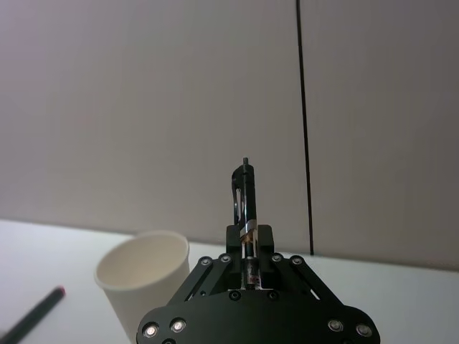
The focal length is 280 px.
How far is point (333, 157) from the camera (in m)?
0.35
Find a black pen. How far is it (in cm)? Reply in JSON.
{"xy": [27, 322], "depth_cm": 34.5}
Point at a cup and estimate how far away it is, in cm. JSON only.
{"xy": [140, 274], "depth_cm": 30.1}
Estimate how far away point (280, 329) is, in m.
0.10
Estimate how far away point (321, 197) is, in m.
0.38
